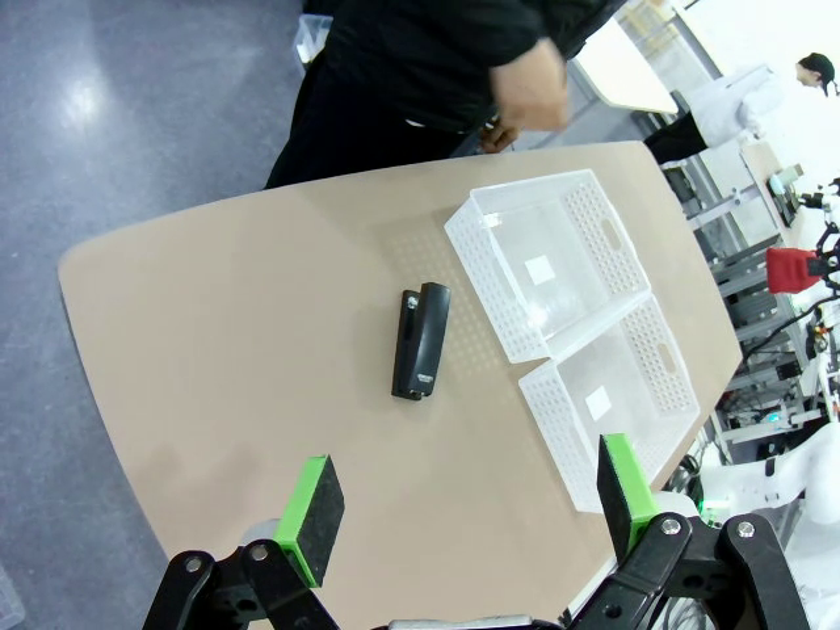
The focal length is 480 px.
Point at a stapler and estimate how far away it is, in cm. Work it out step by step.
Position in the image: (421, 343)
Endpoints: (414, 399), (427, 283)
Size in pixels = sqrt((427 - 414)^2 + (399 - 283)^2) = 117 px
Actual size: about 11.6 cm
Depth = focal length * actual size / size in pixels = 480 * 11.6 / 117 = 47.6 cm
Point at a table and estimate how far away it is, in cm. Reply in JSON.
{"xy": [238, 340], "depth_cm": 41.1}
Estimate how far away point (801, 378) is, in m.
2.16
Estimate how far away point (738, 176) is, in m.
3.23
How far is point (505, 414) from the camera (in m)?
0.55
